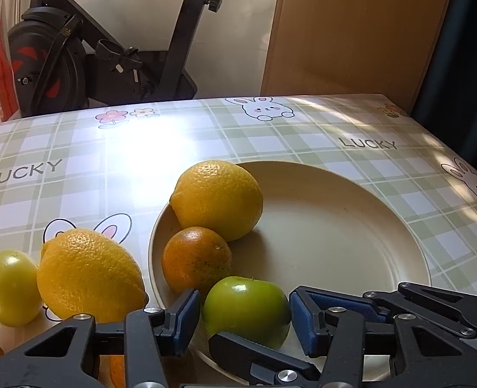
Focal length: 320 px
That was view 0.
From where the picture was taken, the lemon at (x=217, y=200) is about 8 in away.
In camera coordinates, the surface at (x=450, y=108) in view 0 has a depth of 20 in.
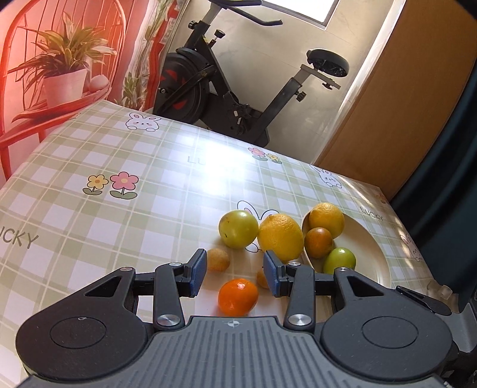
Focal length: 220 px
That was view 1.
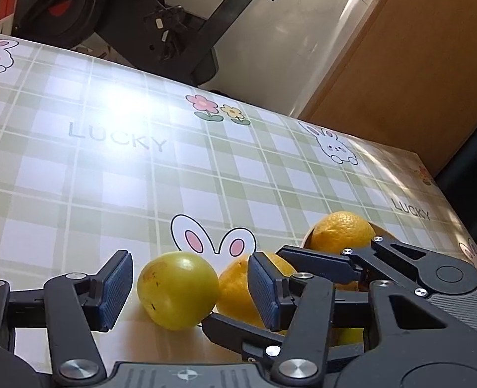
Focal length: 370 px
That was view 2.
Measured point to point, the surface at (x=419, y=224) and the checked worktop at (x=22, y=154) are 19 in apart.
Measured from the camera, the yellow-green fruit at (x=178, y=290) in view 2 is 8 in away.
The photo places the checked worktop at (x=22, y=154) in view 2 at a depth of 10 in.
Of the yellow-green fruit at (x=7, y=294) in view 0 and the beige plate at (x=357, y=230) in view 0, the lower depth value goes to the yellow-green fruit.
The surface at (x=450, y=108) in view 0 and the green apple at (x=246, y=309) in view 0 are 23 in apart.
